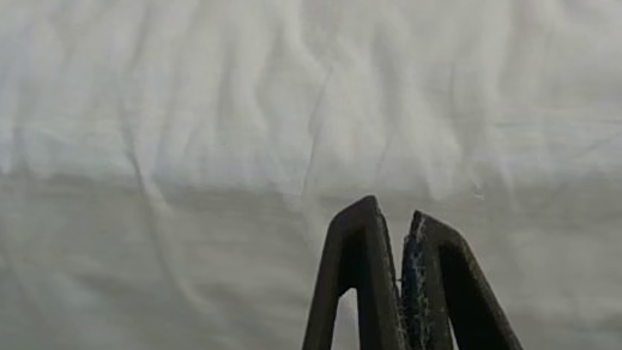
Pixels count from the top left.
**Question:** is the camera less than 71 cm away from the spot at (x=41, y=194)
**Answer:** Yes

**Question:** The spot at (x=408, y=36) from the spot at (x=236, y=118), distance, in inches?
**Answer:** 3.3 in

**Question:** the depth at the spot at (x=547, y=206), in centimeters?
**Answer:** 31.2 cm

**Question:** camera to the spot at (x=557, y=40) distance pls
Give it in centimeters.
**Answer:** 33.4 cm

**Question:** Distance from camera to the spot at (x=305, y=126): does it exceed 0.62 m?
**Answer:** No

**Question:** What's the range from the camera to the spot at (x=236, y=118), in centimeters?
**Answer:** 33.8 cm

